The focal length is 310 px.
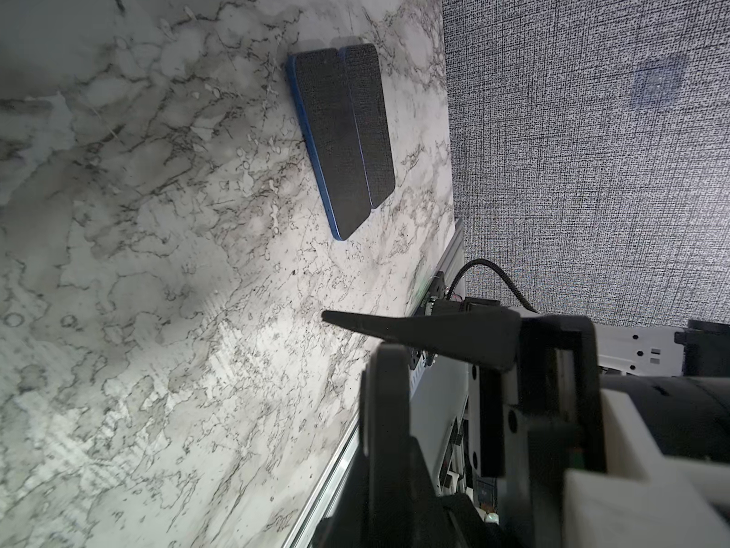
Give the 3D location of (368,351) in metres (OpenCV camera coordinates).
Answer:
(0.006, 0.091, 0.379)

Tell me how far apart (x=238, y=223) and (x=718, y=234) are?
821mm

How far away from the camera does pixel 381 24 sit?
355 mm

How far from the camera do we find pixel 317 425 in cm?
30.0

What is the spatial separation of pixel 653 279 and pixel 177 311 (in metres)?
0.85

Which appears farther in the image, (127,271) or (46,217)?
(127,271)

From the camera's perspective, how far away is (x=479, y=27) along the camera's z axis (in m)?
0.57

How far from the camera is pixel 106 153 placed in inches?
5.88

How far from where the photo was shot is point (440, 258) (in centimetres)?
61.8

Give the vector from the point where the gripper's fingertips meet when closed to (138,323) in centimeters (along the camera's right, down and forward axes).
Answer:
(-12.1, -2.9, 7.1)

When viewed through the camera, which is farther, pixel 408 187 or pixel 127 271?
pixel 408 187

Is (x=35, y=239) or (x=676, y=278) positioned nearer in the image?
(x=35, y=239)

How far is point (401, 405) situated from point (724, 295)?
892 millimetres

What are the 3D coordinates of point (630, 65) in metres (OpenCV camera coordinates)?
(0.448, -0.327, 0.498)

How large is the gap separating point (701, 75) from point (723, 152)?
0.13 m

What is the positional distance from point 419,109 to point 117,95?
0.40 metres

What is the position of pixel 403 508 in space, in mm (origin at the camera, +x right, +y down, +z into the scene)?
(8, 43, 59)

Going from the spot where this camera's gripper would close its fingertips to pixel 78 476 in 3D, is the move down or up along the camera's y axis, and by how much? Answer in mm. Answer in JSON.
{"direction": "down", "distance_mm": 34}

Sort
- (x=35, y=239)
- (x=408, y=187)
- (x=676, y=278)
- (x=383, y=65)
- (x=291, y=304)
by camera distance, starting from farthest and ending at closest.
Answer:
1. (x=676, y=278)
2. (x=408, y=187)
3. (x=383, y=65)
4. (x=291, y=304)
5. (x=35, y=239)

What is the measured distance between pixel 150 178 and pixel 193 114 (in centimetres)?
4.4

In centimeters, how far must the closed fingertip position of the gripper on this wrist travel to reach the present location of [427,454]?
62.5

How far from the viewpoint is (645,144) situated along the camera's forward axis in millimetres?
534

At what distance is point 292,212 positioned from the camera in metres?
0.25

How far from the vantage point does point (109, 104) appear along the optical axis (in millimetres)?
150

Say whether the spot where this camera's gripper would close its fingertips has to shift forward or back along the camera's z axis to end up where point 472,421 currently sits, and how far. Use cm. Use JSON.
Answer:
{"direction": "forward", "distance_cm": 5.4}

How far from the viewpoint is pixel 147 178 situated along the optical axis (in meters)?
0.16

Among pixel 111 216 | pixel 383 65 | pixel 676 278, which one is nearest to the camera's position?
pixel 111 216
